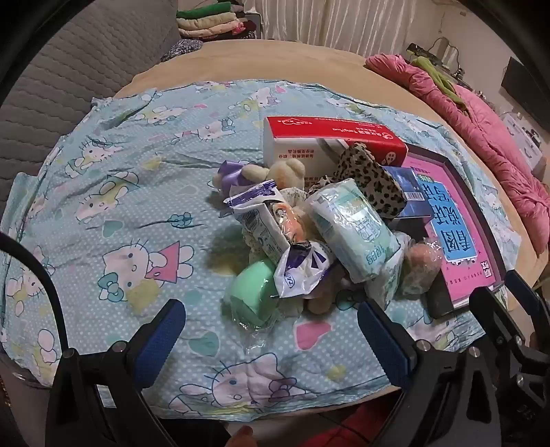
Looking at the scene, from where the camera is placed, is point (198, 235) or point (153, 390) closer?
point (153, 390)

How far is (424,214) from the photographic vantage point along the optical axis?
0.616 feet

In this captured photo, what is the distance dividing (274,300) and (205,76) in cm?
67.8

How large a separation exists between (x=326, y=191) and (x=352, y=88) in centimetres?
63.0

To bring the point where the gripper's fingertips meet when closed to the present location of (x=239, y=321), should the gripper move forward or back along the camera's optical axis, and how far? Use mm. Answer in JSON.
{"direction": "forward", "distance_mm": 36}

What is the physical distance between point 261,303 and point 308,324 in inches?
2.21

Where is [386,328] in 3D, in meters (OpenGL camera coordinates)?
(0.051, -0.040, -0.079)

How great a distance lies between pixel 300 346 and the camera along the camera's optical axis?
16.8 centimetres

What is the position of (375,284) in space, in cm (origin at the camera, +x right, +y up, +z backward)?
(9.2, -3.9, -16.9)

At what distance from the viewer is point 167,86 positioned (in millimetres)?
447

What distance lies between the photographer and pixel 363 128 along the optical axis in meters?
0.224

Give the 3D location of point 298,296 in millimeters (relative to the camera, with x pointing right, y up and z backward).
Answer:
(18, -38, -141)

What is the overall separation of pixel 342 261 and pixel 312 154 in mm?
126

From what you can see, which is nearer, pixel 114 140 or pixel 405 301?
pixel 405 301

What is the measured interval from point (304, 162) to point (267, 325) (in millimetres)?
169

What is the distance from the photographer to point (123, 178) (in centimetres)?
24.7

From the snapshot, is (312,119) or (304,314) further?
(312,119)

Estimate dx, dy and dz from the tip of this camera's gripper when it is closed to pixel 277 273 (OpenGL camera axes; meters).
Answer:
(0.003, 0.013, -0.005)

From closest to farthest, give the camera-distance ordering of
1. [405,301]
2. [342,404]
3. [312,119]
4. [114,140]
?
[342,404]
[405,301]
[312,119]
[114,140]

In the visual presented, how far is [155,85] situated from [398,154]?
2.275 ft

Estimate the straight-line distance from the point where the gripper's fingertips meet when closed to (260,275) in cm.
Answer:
3.3

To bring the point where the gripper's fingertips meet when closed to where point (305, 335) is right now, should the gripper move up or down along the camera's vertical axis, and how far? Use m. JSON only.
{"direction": "down", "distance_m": 0.049}

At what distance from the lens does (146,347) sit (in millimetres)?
66

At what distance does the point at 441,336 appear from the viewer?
0.575 ft

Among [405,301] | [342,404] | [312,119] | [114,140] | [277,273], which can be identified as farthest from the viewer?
[114,140]

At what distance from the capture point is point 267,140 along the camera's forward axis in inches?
9.01

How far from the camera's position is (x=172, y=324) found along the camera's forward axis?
0.093 m
